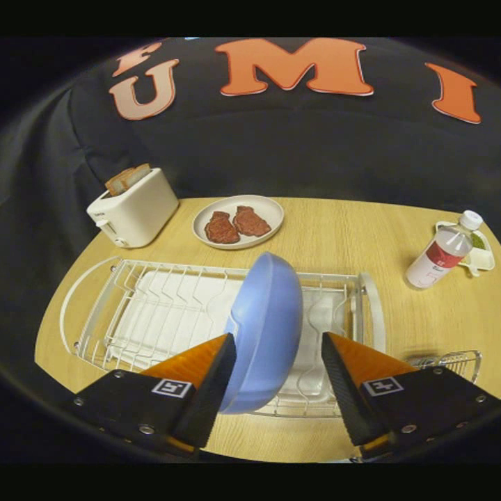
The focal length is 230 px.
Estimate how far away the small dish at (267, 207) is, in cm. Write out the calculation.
True size ≈ 19.1 cm
Opposite edges: (192, 231), (283, 213)
Size in the image = √((283 − 192)² + (231 − 213)²) = 93 px
Depth = focal length × true size / size in the image = 230 × 19.1 / 93 = 47.2 cm
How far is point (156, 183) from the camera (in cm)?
42.7
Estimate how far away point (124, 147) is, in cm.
46.9
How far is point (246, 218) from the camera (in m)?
0.450
